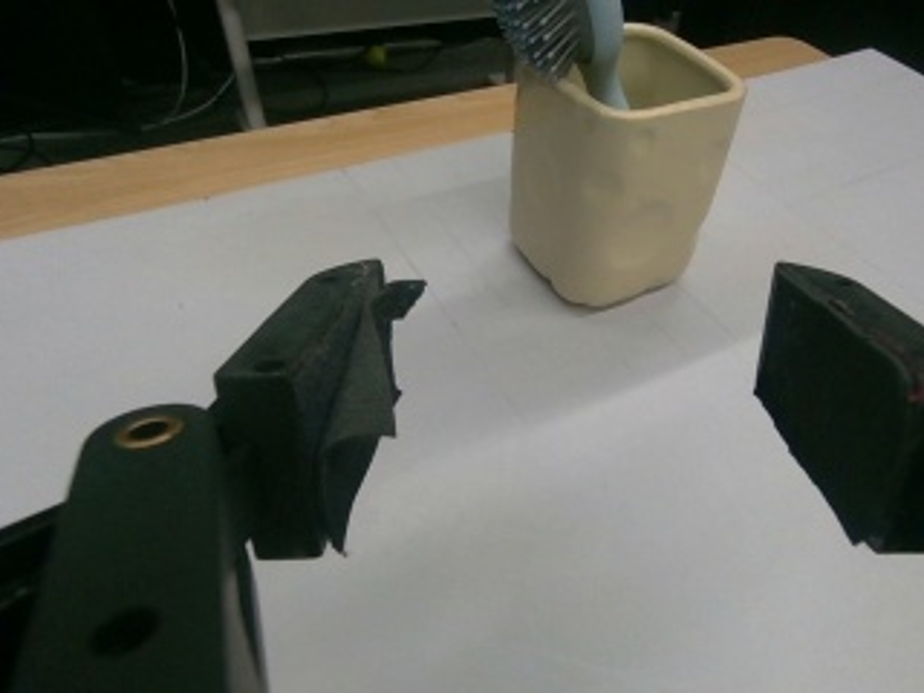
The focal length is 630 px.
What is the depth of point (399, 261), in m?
0.334
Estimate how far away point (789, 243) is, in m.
0.379
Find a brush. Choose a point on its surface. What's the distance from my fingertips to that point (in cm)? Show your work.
Where the fingertips would meet: pixel (574, 319), depth: about 10.8 cm
Brush: pixel (561, 33), depth: about 23.7 cm
Forward = object depth - fingertip depth = 23.7 - 10.8 = 12.9 cm
Right of the fingertips: about 0.1 cm
Down from the fingertips: about -11.5 cm
Distance = sqrt(forward^2 + right^2 + down^2) = sqrt(12.9^2 + 0.1^2 + (-11.5)^2) = 17.3 cm
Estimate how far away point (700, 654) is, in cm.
21.2
